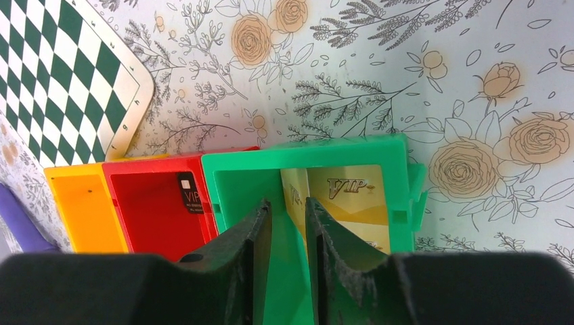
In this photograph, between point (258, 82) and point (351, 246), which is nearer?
point (351, 246)

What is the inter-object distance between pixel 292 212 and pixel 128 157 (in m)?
0.242

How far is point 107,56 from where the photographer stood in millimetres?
325

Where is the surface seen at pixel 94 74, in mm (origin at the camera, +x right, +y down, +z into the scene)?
(-234, -109, 348)

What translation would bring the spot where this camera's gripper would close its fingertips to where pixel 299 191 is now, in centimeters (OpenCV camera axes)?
(0.8, 0.0, 6.0)

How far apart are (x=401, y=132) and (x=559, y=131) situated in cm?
8.1

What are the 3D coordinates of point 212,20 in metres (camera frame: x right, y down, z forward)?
(-0.065, -0.123, 0.247)

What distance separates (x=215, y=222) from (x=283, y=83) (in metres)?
0.117

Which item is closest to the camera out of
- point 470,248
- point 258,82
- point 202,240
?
point 470,248

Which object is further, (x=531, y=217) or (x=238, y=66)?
(x=238, y=66)

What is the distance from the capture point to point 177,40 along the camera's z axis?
27.2 centimetres

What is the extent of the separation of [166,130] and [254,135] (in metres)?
0.116

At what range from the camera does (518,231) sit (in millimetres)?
179

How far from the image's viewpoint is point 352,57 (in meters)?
0.199

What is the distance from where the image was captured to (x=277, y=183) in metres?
0.230

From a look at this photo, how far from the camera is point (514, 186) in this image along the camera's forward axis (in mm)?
174

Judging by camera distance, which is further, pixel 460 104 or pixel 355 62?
pixel 355 62

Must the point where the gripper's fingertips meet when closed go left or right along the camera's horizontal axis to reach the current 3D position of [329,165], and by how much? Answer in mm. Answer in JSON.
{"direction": "right", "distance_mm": 20}

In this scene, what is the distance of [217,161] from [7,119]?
569 mm

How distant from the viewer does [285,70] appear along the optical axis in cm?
22.7

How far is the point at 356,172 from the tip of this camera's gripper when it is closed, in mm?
66

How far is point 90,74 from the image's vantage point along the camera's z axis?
0.352 metres

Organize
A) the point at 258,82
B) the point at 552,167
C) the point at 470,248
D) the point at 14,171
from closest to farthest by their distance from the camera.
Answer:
the point at 552,167 < the point at 470,248 < the point at 258,82 < the point at 14,171

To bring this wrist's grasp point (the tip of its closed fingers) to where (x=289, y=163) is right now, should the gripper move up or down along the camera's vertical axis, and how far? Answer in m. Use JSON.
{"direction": "up", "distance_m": 0.020}

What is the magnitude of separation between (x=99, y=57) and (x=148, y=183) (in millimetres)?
178

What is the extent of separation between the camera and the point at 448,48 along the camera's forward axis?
0.171m

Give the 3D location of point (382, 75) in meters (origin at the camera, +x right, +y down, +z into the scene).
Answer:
(0.061, -0.060, 0.193)
